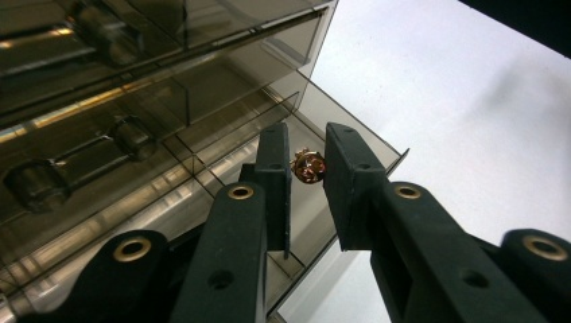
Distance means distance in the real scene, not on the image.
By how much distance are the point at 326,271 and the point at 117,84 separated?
10.9cm

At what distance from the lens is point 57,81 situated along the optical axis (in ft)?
0.20

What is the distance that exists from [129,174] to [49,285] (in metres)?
0.05

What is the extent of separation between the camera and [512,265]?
60mm

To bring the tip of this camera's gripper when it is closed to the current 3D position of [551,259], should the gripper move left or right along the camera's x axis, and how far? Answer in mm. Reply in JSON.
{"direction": "right", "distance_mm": 44}

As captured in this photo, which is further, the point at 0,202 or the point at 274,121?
the point at 274,121

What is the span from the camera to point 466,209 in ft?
0.57

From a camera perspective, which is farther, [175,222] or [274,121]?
[274,121]

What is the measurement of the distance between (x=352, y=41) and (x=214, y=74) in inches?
7.74

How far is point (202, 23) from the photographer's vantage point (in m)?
0.08

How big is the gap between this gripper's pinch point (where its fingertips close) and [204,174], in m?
0.06

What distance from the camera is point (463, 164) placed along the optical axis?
7.74 inches

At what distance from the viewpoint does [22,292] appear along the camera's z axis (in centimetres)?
9.8

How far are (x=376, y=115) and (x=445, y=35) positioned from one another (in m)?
0.18

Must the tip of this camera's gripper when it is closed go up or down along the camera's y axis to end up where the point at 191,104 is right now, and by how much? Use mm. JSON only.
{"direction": "up", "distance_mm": 23}

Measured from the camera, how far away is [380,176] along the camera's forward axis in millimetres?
81

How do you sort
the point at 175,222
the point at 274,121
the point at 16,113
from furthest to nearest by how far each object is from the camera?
1. the point at 274,121
2. the point at 175,222
3. the point at 16,113

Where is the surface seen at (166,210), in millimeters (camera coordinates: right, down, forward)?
(-52, 21, 128)

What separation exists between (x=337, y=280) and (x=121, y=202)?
96mm

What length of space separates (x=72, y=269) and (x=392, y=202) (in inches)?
4.50

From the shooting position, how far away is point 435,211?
0.224ft

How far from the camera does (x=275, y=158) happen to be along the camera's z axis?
8.9 centimetres

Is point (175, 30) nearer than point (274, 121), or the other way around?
point (175, 30)

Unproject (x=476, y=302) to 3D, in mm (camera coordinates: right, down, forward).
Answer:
(30, 22, 46)

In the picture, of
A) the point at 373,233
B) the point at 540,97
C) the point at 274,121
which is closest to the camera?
the point at 373,233

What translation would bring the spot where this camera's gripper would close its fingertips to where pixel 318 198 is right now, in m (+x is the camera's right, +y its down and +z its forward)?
(0.007, 0.017, 0.042)

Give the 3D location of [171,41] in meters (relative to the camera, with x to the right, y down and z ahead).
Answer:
(-0.031, -0.033, 0.080)
